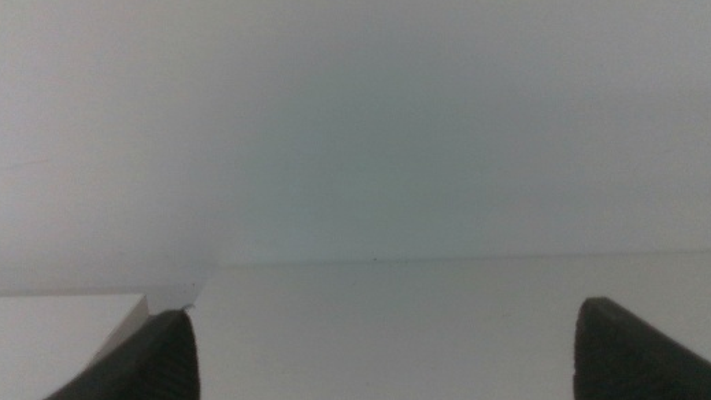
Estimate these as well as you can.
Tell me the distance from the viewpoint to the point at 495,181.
Roughly 0.620 metres from the viewpoint.
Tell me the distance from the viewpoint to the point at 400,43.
Roughly 0.578 metres from the viewpoint.
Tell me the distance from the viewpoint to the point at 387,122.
Roughly 0.606 metres from the viewpoint.
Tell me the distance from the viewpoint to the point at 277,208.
Roughly 0.647 metres from the viewpoint.
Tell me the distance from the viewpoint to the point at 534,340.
Roughly 0.505 metres from the viewpoint.
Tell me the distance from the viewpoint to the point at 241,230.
Roughly 0.660 metres from the viewpoint.
